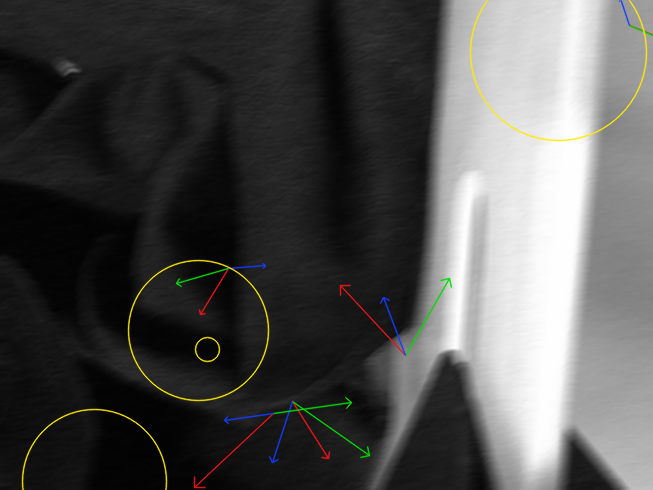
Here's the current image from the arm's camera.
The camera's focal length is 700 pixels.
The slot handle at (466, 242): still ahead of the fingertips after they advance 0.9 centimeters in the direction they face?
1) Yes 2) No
1
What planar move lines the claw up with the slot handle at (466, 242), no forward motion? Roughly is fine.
0 centimeters right and 1 centimeter up
